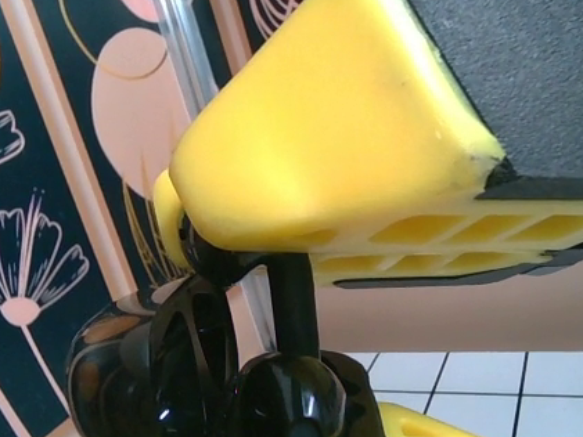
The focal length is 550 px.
Please tell me whether the spot at pixel column 107, row 87 or the black earbud at column 298, row 408 is farther from the camera.
=> The spot at pixel column 107, row 87 lies farther out.
How big is the depth gap between the spot at pixel column 69, row 161 and the black charging case at column 151, row 371? In cm, please.
=> The gap is 59.1 cm.
Kindly provide the distance between the black charging case at column 151, row 371 and the black earbud at column 298, row 408. In cm, please.
=> About 1.7 cm, straight-line.
Check whether the distance from the camera to the spot at pixel column 398, row 428 exceeds 3 cm. Answer yes or no.
=> yes
From this vantage point, how far off is the spot at pixel column 457, row 221? In cm, please.
=> 7.2 cm from the camera.
In this picture, how far from the camera is the spot at pixel column 105, row 421? In cm, please.
=> 6.2 cm from the camera.
Along the viewing direction, how far away is the spot at pixel column 493, row 64? In cm, please.
=> Estimated at 6.6 cm.
Say how far the spot at pixel column 105, row 421 is from the spot at pixel column 107, row 87. In cm, please.
=> About 71.5 cm, straight-line.
